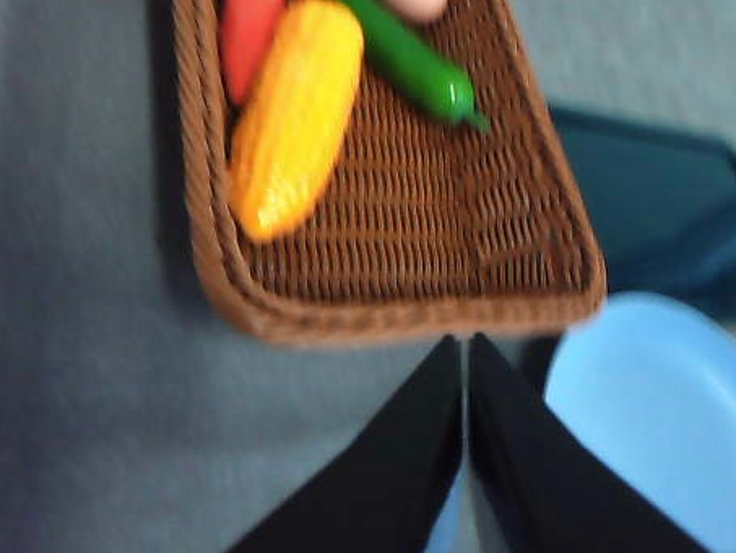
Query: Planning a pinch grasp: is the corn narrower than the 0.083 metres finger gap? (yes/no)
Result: yes
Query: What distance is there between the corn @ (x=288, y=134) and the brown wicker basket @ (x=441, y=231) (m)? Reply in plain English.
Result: Measured in 3D, the distance from the corn @ (x=288, y=134) to the brown wicker basket @ (x=441, y=231) is 0.113 metres.
